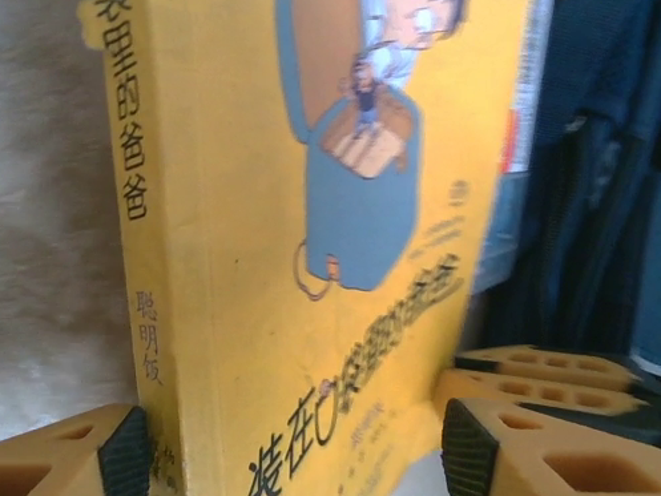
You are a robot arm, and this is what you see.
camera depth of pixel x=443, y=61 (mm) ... 138
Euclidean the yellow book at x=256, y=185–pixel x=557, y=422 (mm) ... 61
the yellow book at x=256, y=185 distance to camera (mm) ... 91
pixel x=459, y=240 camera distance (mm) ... 176
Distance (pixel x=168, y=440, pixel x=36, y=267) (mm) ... 41
